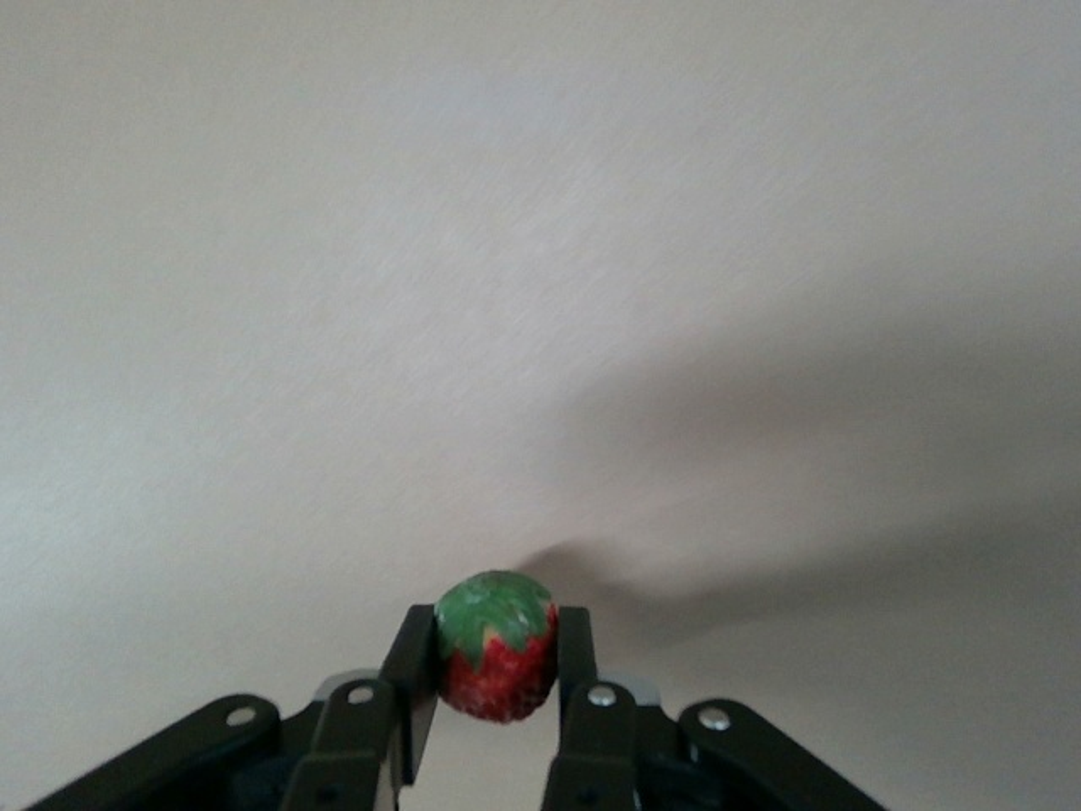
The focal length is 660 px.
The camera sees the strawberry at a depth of 5 in.
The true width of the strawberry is 1 in.
